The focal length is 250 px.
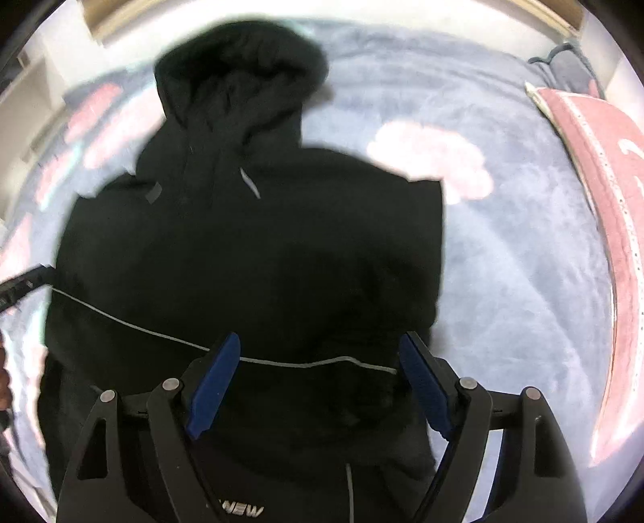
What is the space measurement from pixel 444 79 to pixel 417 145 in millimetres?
198

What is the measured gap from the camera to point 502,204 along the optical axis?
0.23 metres

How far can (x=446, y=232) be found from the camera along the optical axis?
0.23 m

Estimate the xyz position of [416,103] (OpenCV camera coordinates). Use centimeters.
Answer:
(13.8, -24.0, 28.3)

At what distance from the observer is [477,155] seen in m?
0.25

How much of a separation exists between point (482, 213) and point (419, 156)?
98 mm

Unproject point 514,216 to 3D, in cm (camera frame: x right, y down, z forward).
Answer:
(22.6, -6.3, 22.2)

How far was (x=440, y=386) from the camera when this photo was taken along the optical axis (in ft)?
0.24

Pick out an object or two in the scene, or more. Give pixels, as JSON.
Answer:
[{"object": "jacket", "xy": [250, 257]}]

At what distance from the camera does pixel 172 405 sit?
0.200 ft

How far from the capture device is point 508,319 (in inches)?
7.55

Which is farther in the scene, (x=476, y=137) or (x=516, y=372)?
(x=476, y=137)

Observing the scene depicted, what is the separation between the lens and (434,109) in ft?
0.91

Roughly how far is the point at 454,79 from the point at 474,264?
1.124 feet

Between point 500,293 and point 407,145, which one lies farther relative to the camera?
point 407,145

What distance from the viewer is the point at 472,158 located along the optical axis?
0.25 meters

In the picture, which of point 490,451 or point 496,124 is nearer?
point 490,451

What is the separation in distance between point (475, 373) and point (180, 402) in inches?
8.90
